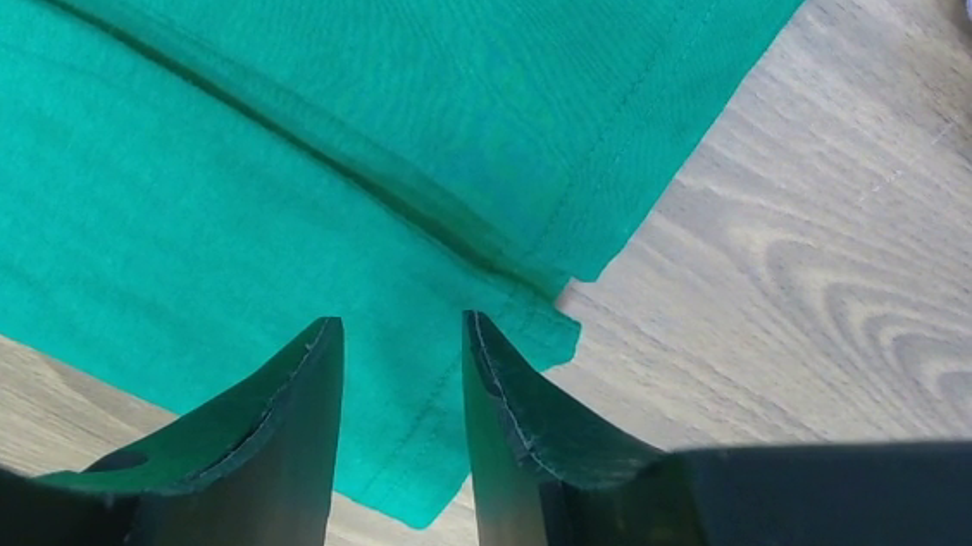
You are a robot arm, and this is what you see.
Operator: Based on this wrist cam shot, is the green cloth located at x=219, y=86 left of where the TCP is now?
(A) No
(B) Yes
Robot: (B) Yes
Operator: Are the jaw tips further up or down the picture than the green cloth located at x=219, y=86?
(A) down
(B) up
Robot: (A) down
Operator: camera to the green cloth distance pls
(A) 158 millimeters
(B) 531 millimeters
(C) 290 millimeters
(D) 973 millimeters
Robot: (A) 158 millimeters
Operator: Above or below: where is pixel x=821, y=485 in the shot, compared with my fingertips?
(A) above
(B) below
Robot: (B) below
